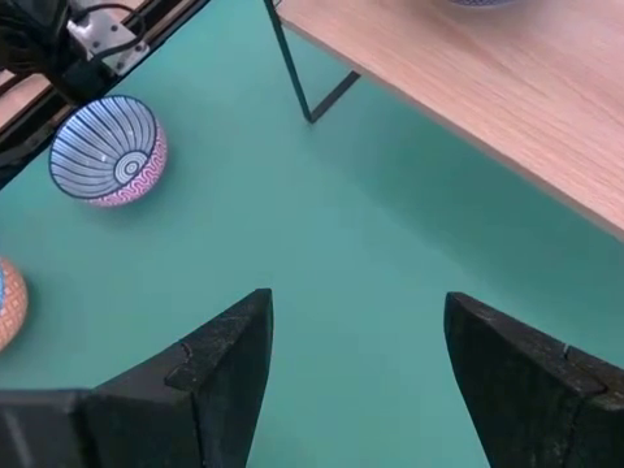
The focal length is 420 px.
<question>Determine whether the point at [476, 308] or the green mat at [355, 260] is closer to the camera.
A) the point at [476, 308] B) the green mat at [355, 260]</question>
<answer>A</answer>
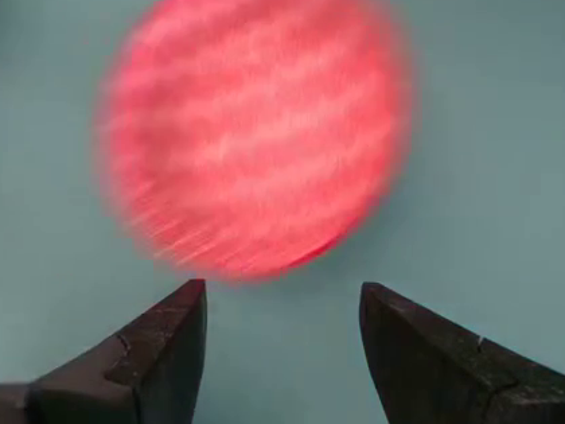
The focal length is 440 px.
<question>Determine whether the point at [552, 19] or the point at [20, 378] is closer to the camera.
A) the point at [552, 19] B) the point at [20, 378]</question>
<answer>A</answer>
